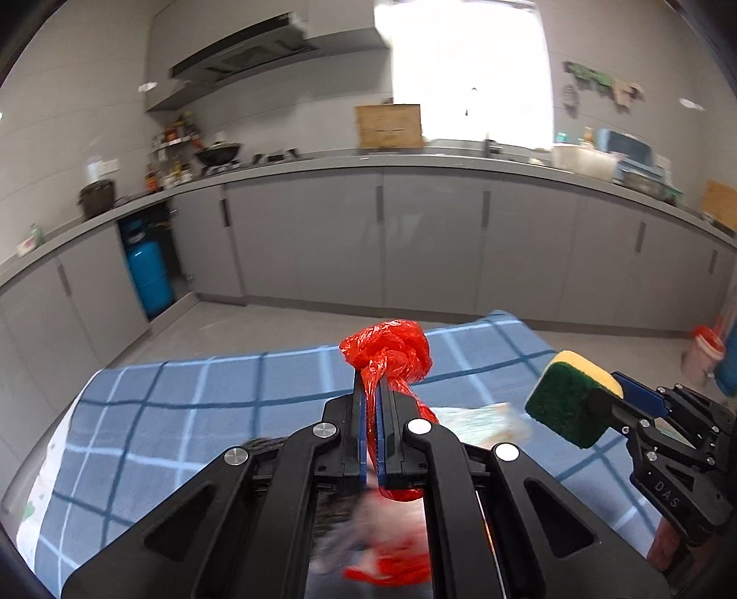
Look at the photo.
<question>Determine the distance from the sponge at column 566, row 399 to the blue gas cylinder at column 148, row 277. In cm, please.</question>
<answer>Around 186.5 cm, point to point.</answer>
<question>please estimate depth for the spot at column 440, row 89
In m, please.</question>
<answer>Maybe 1.250 m.</answer>
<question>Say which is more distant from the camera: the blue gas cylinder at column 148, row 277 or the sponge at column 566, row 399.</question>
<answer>The blue gas cylinder, by depth.</answer>
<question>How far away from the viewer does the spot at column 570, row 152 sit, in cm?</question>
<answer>Somewhere near 85.0 cm.</answer>
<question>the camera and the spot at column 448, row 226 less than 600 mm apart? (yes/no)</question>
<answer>No</answer>
